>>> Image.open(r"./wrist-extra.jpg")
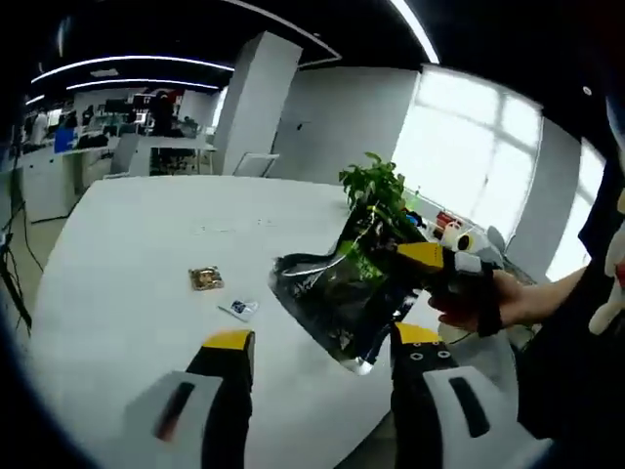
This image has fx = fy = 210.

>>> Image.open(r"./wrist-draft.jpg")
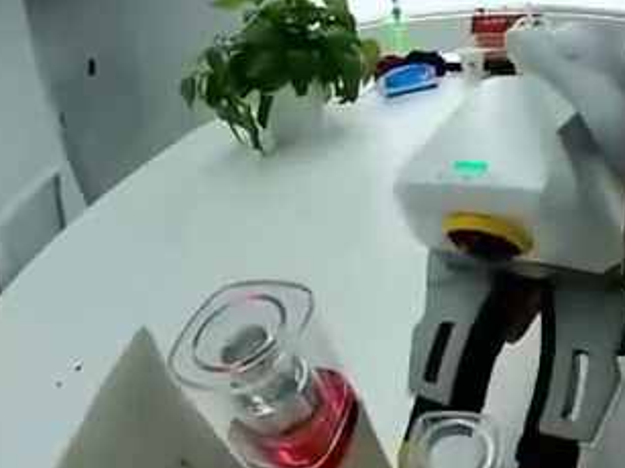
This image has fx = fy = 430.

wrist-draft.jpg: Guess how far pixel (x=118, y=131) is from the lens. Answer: ~305.7 cm
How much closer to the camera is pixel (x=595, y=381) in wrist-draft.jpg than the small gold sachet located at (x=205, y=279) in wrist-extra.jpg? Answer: 24.0 cm
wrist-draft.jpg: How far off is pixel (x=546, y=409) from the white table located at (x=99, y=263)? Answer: ~71.6 cm
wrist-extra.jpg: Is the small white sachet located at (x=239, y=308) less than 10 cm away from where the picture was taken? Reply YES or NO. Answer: NO
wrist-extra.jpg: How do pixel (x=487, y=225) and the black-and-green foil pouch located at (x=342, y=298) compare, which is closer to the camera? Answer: the black-and-green foil pouch located at (x=342, y=298)
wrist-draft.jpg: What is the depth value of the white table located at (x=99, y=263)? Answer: ~67.8 cm
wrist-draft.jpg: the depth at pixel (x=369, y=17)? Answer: ~213.8 cm
